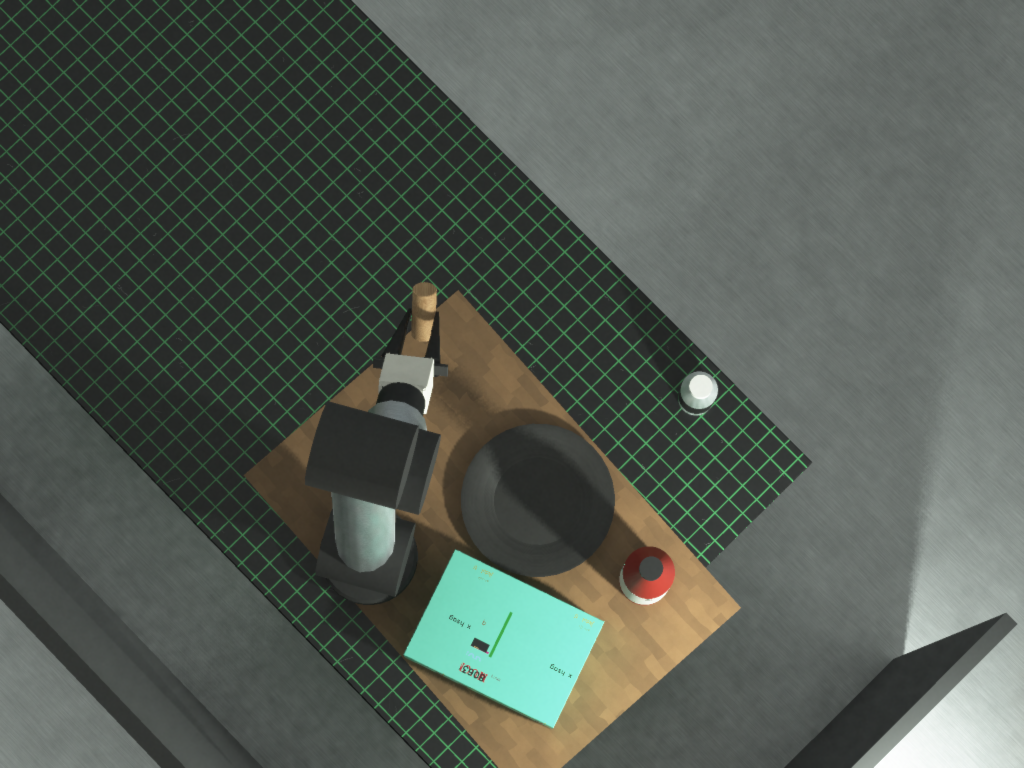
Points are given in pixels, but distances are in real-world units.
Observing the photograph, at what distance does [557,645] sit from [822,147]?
1395 millimetres

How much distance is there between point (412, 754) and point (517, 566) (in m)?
0.966

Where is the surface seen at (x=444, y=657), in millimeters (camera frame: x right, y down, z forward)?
(-88, 355, 3856)

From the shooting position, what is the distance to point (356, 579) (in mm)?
3798

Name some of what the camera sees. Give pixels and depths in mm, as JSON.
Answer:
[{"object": "cylinder", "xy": [423, 310], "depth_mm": 3700}]

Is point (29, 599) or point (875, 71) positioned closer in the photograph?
point (29, 599)

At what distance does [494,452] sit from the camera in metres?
3.946

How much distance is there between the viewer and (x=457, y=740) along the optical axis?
3905mm

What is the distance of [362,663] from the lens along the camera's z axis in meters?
3.919

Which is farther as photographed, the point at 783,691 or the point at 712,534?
the point at 783,691

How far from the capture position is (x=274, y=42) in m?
4.041

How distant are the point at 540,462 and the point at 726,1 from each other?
1316 mm

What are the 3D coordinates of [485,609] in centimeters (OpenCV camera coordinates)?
(-3.4, 29.4, 386.5)

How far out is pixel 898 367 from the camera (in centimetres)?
489.8

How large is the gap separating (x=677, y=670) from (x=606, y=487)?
0.956 meters

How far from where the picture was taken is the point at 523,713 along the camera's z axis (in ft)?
12.622

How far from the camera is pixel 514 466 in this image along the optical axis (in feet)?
12.968

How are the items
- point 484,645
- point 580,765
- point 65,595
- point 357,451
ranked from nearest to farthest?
point 357,451 → point 484,645 → point 65,595 → point 580,765
